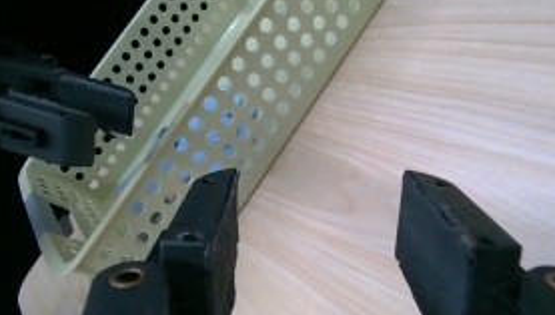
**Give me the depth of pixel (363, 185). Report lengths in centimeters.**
24.8

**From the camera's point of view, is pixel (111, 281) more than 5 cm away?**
Yes

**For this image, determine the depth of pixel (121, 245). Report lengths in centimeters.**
25.2

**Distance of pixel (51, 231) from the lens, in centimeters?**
29.1

